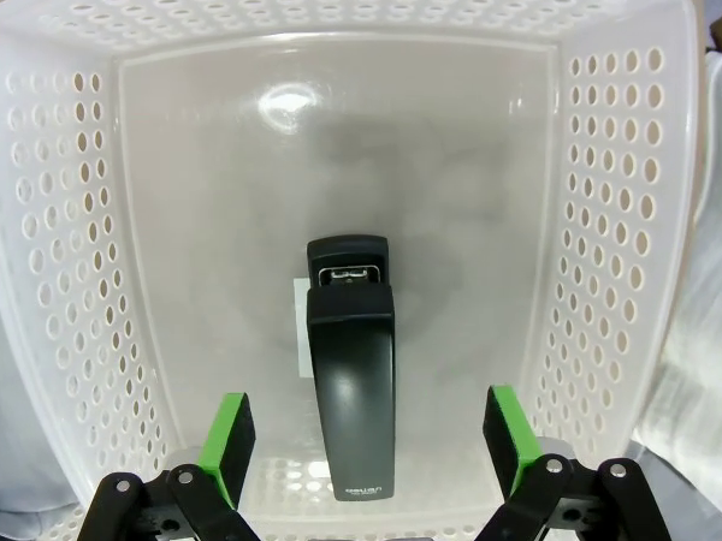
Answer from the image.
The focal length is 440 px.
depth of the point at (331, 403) 14.8 centimetres
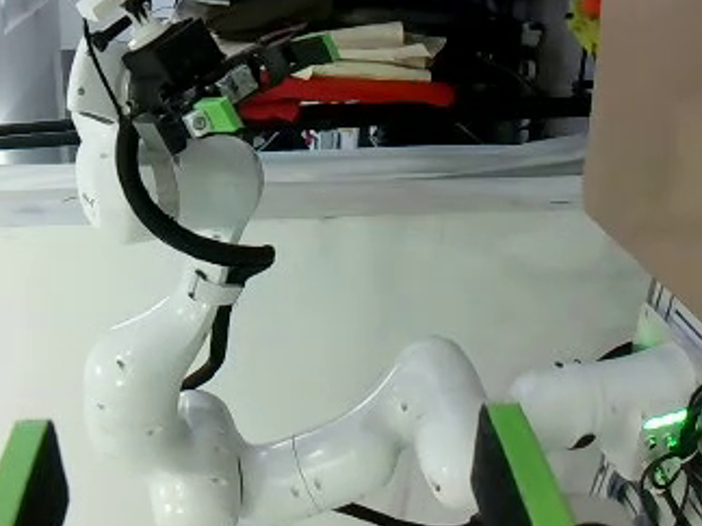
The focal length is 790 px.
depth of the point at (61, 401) 196.1 centimetres
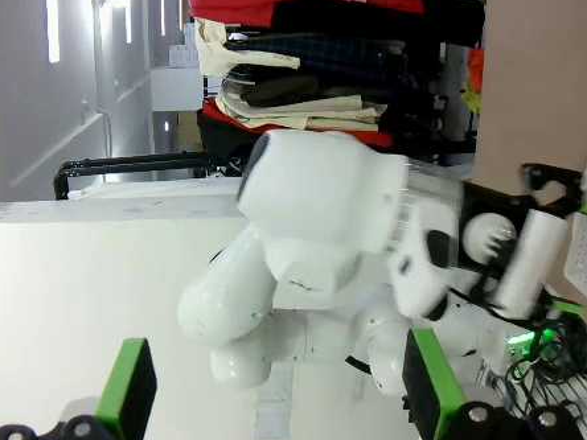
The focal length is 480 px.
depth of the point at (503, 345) 92.0 centimetres
